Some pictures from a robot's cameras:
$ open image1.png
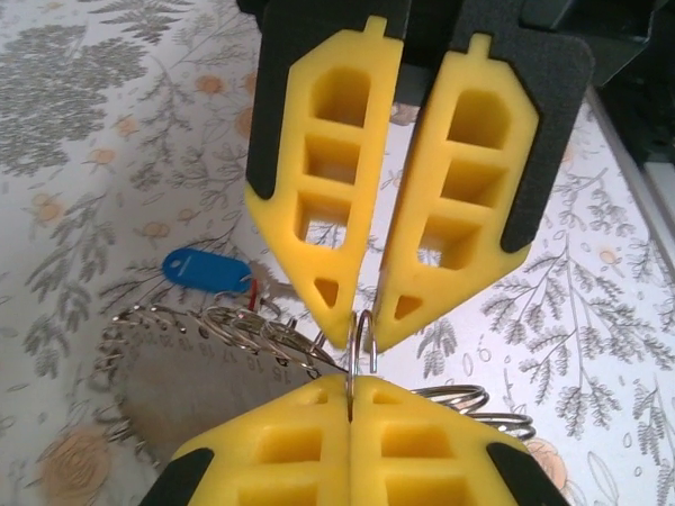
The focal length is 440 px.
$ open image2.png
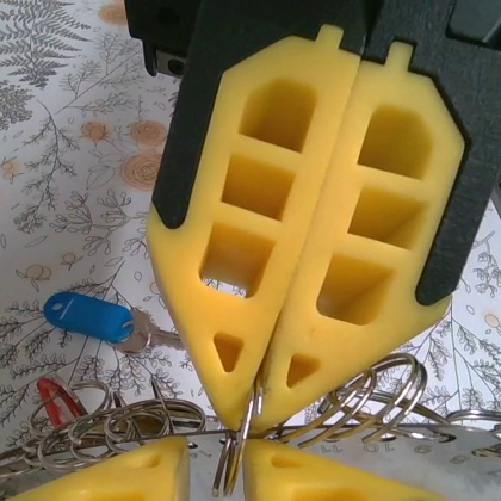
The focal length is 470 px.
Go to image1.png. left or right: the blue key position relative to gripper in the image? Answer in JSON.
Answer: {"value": "left"}
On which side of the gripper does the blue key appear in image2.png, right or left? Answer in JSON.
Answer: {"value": "left"}
